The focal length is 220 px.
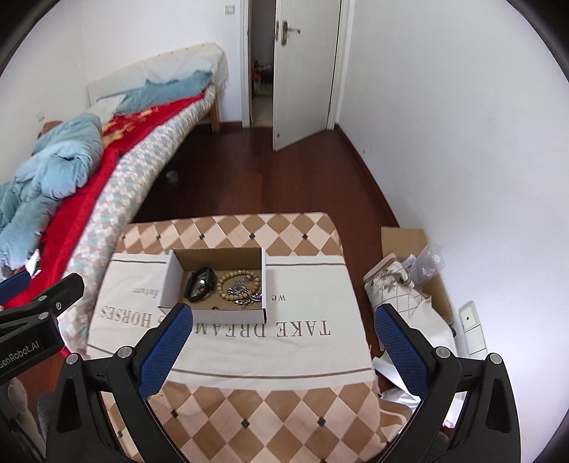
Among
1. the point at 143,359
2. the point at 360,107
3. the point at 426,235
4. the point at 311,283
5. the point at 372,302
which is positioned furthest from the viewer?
the point at 360,107

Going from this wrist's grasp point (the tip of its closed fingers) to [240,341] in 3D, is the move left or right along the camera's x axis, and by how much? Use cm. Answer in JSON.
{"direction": "left", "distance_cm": 7.6}

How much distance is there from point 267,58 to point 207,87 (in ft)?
10.559

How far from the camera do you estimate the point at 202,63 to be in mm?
1347

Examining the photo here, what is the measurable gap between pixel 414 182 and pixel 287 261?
0.853 metres

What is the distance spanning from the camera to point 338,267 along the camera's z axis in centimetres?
46.3

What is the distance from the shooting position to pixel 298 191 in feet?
4.450

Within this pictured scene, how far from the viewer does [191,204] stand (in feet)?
4.105

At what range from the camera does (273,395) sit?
29.6cm

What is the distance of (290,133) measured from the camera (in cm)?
168.3

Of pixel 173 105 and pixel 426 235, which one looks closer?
pixel 426 235

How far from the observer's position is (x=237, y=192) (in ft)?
4.386

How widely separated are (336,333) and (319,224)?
10.67 inches

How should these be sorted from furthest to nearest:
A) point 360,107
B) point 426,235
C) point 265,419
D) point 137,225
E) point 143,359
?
point 360,107, point 426,235, point 137,225, point 265,419, point 143,359

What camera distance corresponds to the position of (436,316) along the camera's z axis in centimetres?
63.7

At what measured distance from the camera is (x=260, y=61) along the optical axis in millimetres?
3422

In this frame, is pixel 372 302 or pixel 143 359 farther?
pixel 372 302

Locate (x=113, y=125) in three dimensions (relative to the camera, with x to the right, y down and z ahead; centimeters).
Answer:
(-130.7, -90.0, 113.0)

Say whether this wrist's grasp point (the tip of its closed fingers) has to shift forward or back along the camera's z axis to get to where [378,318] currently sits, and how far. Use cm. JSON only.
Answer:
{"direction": "back", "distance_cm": 2.5}

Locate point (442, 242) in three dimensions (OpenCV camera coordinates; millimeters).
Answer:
(662, -1, 737)

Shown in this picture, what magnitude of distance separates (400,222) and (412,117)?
1.876 feet

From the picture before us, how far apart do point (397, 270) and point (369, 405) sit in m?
0.542

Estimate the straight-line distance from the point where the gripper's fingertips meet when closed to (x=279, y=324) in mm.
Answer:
275

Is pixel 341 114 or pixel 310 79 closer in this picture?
pixel 310 79

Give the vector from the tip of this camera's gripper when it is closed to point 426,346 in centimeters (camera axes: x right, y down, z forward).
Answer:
(5.7, 0.6, -6.2)

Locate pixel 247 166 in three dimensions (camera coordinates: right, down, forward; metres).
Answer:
(-0.259, -0.559, 1.535)

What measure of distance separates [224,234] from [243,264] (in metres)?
0.113
